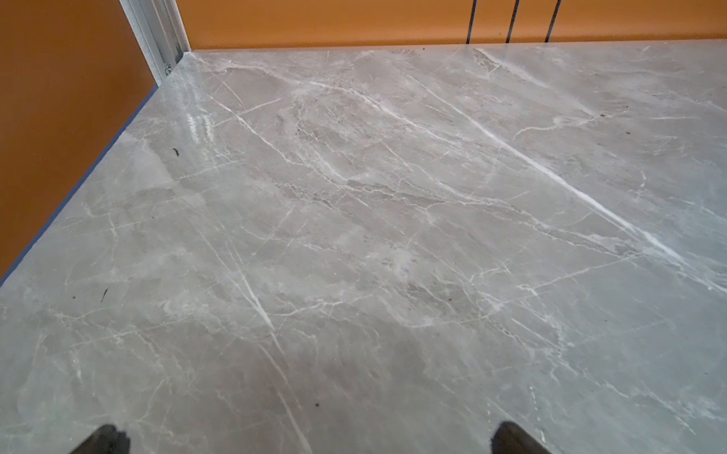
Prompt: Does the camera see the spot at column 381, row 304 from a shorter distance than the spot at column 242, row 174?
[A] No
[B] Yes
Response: B

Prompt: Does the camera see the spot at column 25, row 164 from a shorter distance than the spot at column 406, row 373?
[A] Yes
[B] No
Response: B

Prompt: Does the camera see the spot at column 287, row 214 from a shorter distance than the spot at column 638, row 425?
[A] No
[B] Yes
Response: A

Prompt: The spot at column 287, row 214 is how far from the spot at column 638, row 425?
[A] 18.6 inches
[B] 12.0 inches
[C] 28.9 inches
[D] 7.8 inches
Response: D

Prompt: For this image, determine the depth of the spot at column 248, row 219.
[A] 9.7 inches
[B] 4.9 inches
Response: A

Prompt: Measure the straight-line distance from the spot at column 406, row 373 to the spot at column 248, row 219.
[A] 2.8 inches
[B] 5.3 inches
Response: B

